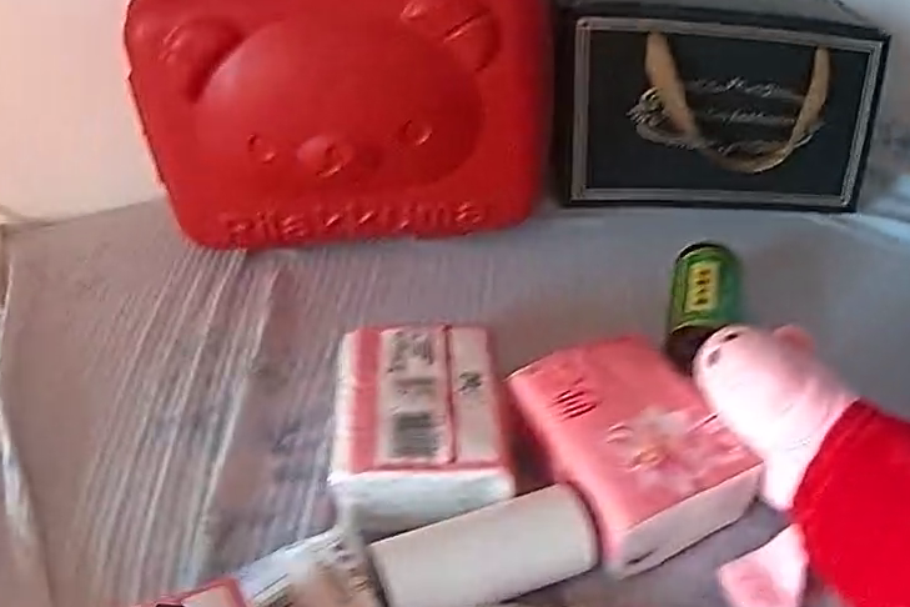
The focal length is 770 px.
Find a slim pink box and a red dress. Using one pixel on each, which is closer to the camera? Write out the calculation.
Slim pink box: at (624, 429), depth ≈ 36.4 cm
Red dress: at (903, 513), depth ≈ 28.2 cm
Compare the depths: 28.2 < 36.4
Closer: red dress
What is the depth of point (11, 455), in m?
0.45
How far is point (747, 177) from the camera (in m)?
0.58
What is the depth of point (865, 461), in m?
0.30
